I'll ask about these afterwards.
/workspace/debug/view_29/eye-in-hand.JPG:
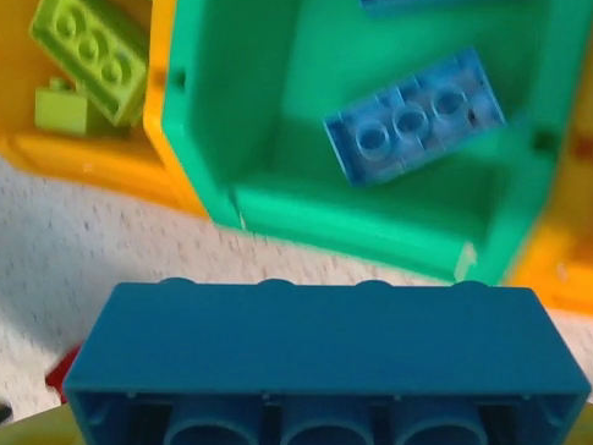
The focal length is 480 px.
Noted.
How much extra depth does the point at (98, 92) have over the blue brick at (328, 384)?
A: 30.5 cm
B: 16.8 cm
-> B
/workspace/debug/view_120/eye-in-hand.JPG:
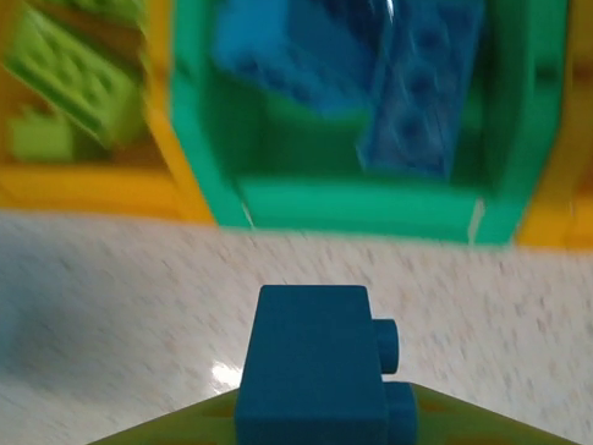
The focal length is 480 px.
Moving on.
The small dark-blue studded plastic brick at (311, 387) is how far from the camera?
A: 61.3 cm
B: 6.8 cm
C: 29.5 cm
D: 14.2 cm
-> B
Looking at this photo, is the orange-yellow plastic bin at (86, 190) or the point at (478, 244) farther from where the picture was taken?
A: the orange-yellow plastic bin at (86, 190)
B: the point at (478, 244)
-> A
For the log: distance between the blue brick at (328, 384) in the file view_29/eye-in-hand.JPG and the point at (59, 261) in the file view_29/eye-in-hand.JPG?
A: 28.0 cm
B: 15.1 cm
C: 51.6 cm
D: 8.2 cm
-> A
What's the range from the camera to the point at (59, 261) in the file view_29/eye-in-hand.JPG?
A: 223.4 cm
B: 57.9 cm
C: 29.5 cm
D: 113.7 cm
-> C
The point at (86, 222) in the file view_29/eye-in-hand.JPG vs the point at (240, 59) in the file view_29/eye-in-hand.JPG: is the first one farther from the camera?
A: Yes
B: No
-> A
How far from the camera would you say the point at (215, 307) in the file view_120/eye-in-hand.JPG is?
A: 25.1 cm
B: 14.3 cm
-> A
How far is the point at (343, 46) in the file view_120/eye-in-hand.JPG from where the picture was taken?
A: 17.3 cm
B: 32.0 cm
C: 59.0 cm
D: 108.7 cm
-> A
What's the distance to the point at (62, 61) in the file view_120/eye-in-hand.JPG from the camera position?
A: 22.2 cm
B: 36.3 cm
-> A
